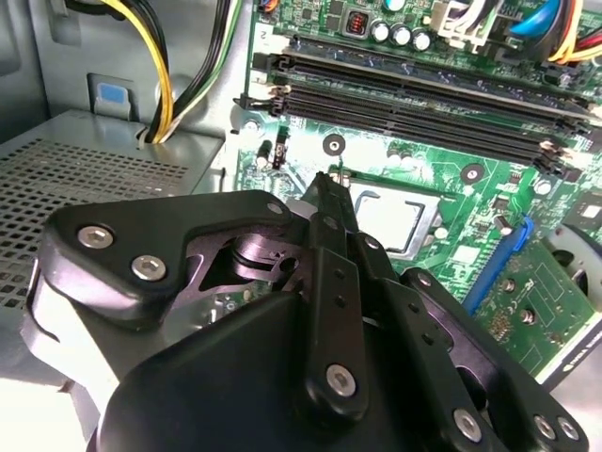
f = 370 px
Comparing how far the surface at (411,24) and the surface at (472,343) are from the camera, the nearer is the surface at (472,343).
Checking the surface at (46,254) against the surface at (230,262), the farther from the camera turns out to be the surface at (230,262).
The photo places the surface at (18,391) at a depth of 3.2 inches.
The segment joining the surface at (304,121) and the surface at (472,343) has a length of 5.1 inches.
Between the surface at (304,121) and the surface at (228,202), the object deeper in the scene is the surface at (304,121).
